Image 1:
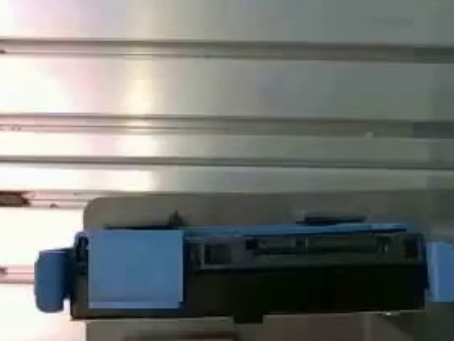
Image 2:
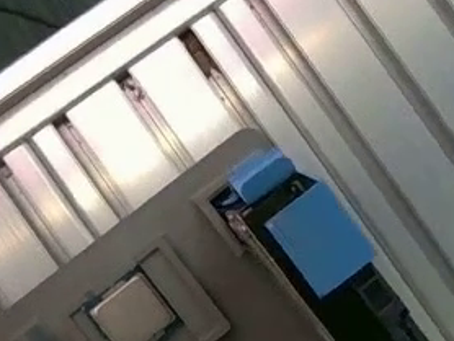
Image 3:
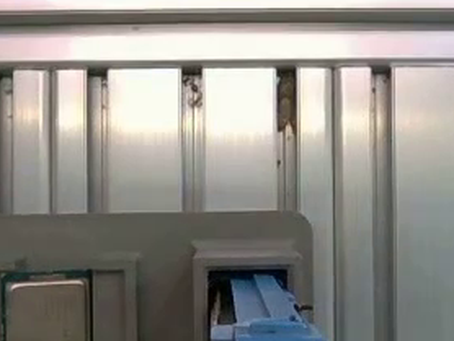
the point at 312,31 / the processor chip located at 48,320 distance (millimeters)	161
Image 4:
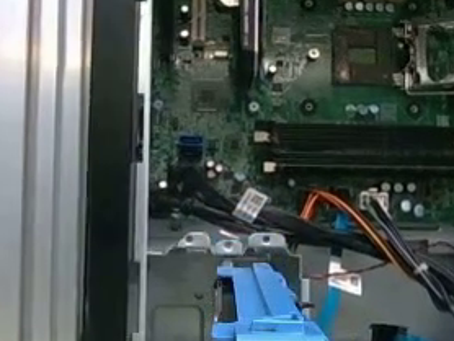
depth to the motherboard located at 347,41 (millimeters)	458
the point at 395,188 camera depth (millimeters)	438
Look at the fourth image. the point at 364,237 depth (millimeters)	401
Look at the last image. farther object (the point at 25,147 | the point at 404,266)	point at 25,147
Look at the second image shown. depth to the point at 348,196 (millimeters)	340
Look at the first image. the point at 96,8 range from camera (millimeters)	344
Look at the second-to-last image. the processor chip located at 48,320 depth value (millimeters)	254
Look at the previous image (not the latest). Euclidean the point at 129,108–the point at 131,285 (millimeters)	74
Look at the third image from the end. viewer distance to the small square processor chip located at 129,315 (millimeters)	317
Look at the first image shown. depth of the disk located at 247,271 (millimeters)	183
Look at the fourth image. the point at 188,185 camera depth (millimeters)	400
